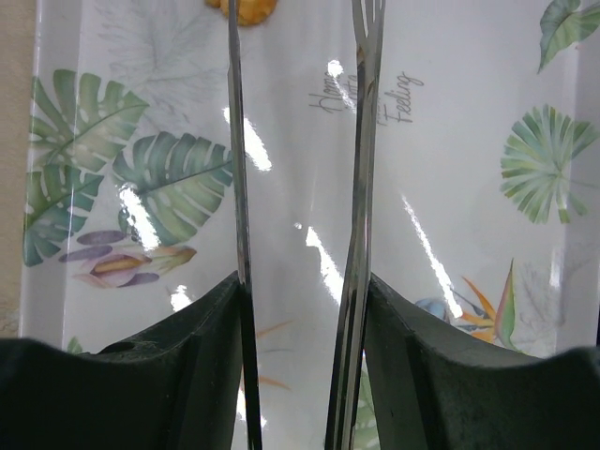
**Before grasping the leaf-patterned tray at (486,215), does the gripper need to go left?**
No

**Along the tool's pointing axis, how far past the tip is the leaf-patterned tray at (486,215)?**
Looks like 6.4 cm.

